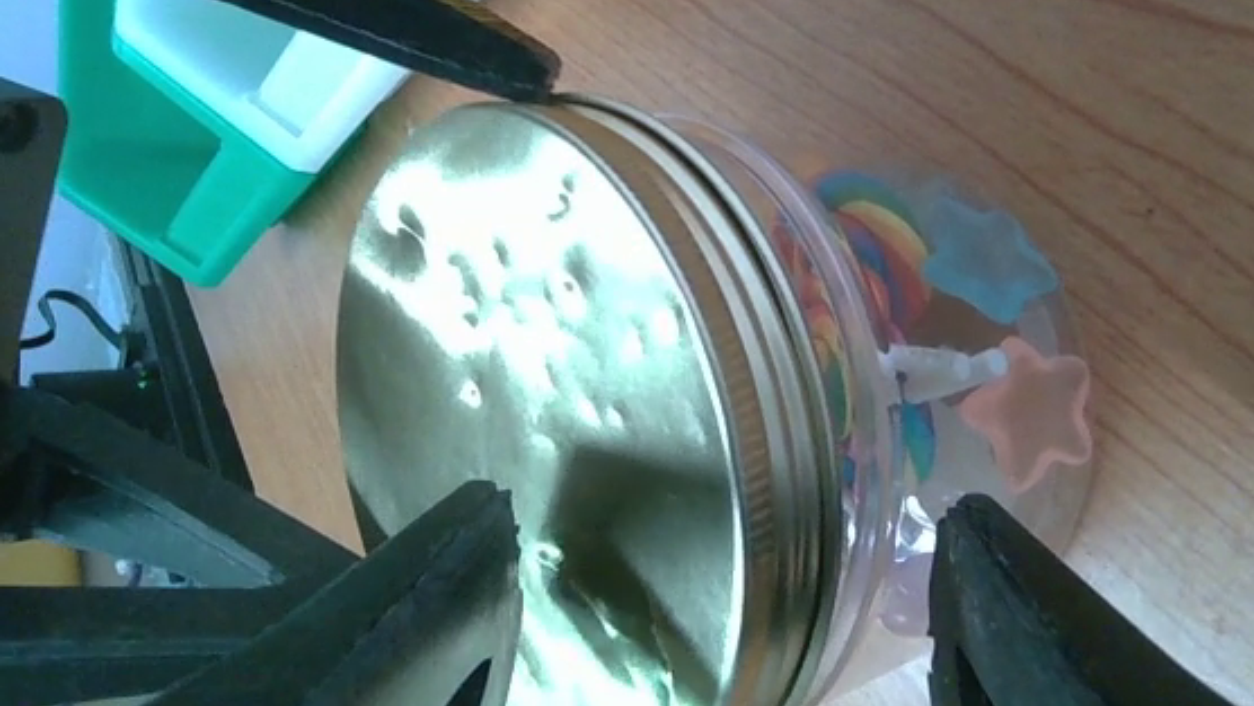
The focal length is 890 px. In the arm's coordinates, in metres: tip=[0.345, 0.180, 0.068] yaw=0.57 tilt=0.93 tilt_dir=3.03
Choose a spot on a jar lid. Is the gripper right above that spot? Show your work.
Jar lid: pixel (564, 334)
Going straight down, the gripper lands at: (732, 539)
Gap right in the picture ≈ -0.008 m
Gap up in the picture ≈ 0.021 m
Picture right, in the arm's axes = (cos(yaw), sin(yaw)) = (cos(0.57), sin(0.57)) = (0.842, 0.540)
Picture up, in the arm's axes = (-sin(yaw), cos(yaw)) = (-0.540, 0.842)
Move = gap right × picture right + gap up × picture up = -0.008 × (0.842, 0.540) + 0.021 × (-0.540, 0.842) = (-0.018, 0.013) m
Target = tip + move = (0.345, 0.180) + (-0.018, 0.013) = (0.327, 0.193) m
Distance to move = √((-0.018)² + 0.013²) = 0.022 m
Lined up (within 0.02 m)? 0.022 ≥ 0.02, so no
